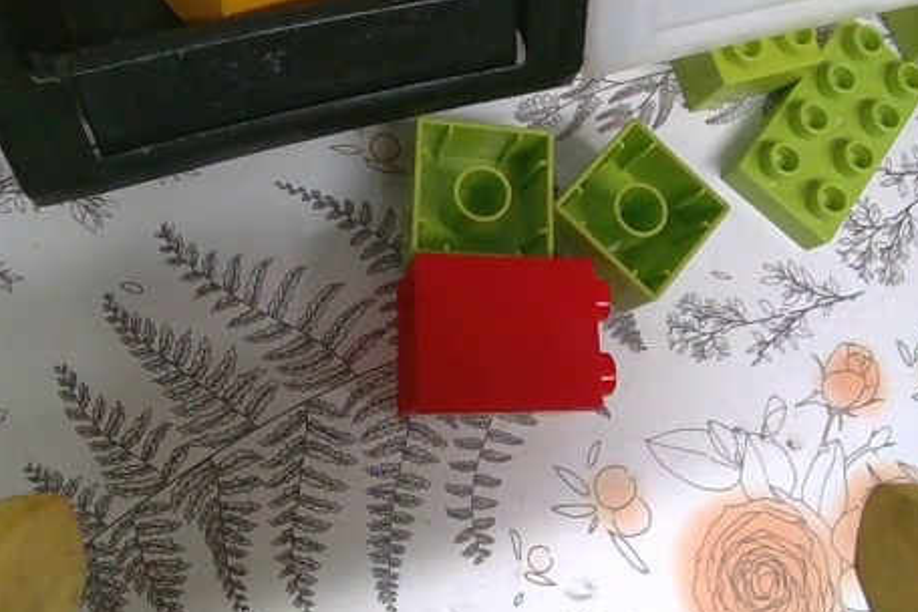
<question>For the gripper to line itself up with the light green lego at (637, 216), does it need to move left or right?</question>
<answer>Right</answer>
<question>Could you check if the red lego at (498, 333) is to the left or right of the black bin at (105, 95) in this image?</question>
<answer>Right</answer>
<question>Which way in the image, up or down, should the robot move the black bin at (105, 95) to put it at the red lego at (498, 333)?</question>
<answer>Down</answer>
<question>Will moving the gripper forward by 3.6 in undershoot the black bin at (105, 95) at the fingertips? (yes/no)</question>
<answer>No</answer>
